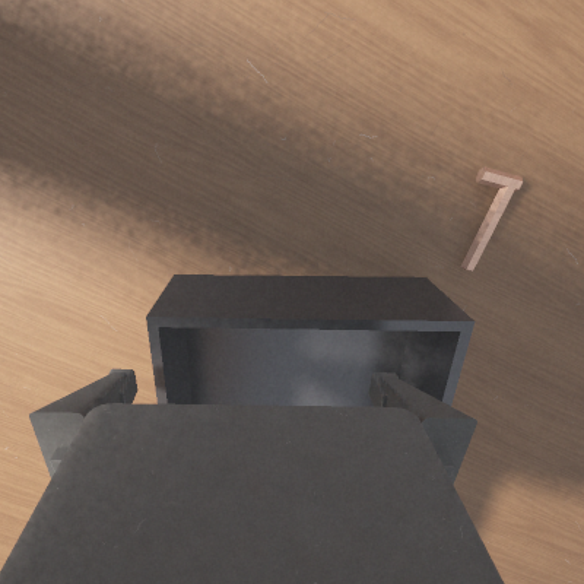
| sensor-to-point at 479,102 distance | 19.3 centimetres. |
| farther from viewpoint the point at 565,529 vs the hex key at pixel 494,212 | The point at 565,529. |
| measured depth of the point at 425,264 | 21.7 centimetres. |
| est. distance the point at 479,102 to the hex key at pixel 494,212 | 4.8 centimetres. |
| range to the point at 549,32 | 18.6 centimetres. |
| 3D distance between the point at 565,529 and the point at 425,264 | 24.3 centimetres. |
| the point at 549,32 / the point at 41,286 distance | 26.1 centimetres. |
